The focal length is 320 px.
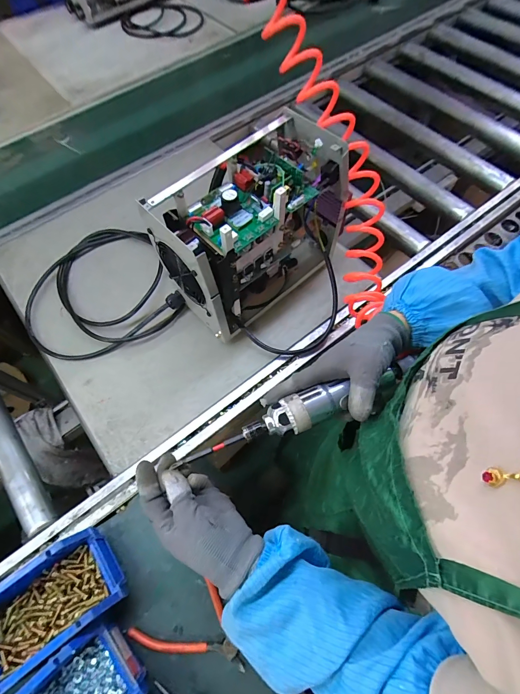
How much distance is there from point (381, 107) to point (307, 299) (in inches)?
25.37

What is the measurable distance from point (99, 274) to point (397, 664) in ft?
2.41

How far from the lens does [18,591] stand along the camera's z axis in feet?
1.26

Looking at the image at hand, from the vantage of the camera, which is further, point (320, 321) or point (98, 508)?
point (320, 321)

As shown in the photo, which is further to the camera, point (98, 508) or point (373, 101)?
point (373, 101)

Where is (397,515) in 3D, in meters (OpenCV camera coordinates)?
(0.096, 0.119, 0.225)

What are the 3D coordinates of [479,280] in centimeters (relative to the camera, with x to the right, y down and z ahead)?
(22.5, -6.7, 34.3)

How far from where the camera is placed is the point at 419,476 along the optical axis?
22.4cm

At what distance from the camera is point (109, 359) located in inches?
23.20

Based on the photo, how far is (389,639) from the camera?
0.26 metres

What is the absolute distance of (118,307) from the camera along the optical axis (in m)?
0.64

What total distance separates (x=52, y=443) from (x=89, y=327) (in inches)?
13.57

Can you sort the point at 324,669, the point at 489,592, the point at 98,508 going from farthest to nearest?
the point at 98,508, the point at 324,669, the point at 489,592

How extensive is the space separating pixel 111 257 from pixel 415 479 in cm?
68.3

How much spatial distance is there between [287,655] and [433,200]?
0.87 meters

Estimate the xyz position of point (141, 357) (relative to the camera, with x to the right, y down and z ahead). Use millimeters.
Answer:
(-219, 22, 588)

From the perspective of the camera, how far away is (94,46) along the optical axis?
1174 millimetres

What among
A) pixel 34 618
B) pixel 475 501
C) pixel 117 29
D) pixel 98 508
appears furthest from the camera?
pixel 117 29

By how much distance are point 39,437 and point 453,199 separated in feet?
3.58

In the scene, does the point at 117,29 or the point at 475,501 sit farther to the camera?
the point at 117,29

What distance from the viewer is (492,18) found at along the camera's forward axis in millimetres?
908

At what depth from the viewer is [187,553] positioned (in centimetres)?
29.2

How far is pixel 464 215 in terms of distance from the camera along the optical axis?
0.75 m
